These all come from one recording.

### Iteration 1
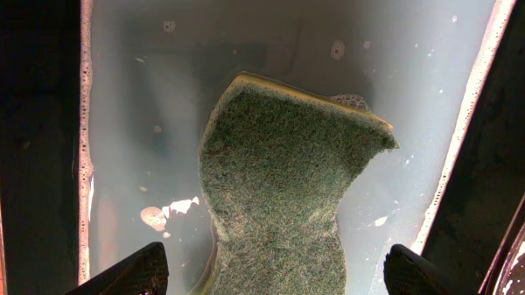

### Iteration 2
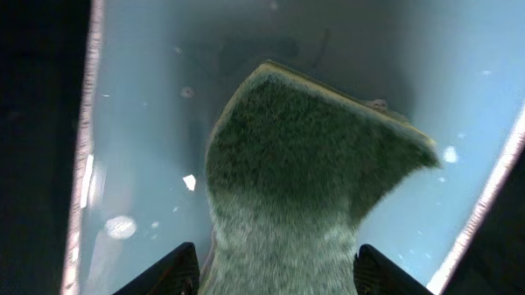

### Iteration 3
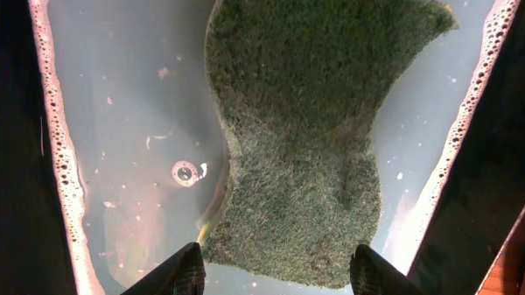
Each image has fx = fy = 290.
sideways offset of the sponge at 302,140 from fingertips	0.010 m to the right
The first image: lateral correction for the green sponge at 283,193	0.003 m to the right
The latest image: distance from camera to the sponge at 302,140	0.104 m
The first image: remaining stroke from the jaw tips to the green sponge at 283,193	0.024 m
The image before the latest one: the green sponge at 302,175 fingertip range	0.029 m
